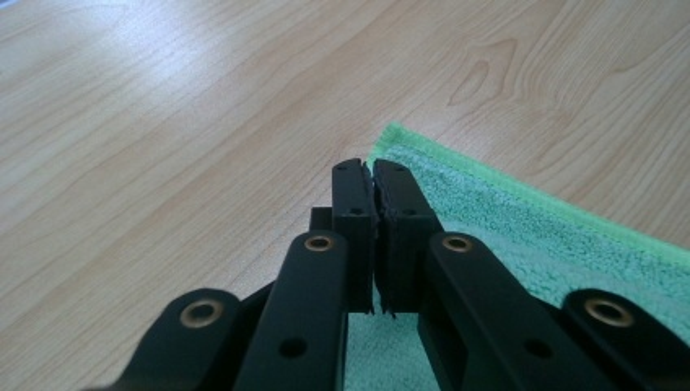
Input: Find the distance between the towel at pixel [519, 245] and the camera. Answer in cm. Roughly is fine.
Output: About 13 cm
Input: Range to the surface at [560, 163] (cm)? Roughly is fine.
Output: About 15 cm
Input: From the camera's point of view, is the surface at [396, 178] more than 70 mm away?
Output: Yes
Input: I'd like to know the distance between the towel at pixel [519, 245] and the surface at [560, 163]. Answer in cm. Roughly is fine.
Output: About 5 cm
